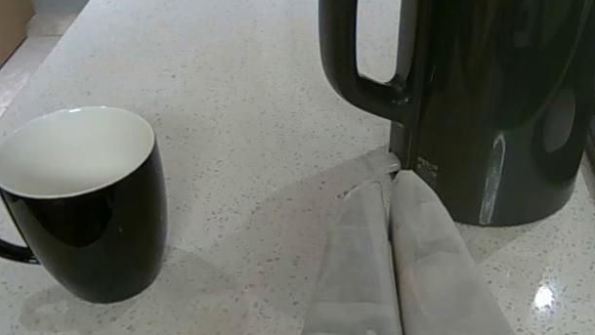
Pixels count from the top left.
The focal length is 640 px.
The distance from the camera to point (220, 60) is 25 inches.
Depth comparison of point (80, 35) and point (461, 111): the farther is point (80, 35).
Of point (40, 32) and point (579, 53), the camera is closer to point (579, 53).
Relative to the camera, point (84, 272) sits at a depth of 14 inches.
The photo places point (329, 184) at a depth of 18 inches.
